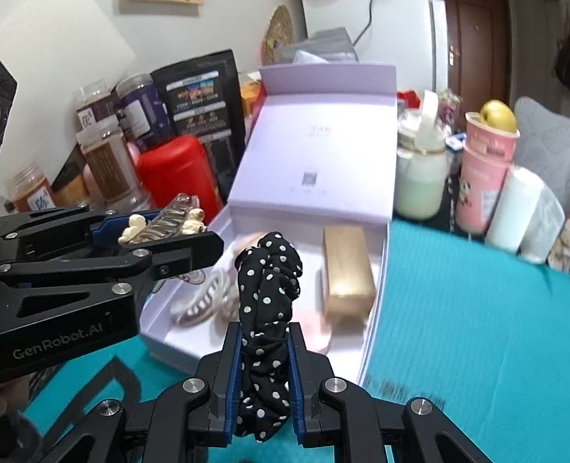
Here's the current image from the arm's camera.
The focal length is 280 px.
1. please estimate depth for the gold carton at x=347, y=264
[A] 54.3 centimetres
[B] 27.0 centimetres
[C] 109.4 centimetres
[B]
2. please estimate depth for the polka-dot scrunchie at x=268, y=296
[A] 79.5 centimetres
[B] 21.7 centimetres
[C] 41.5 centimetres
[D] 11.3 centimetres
[D]
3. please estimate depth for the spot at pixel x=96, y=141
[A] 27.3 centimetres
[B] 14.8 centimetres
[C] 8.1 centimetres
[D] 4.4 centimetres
[A]
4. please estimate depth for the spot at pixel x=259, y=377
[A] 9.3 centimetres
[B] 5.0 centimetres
[A]
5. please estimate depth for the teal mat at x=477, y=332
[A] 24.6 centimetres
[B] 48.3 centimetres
[A]
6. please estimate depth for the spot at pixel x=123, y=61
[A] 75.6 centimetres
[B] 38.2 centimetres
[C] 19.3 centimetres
[B]
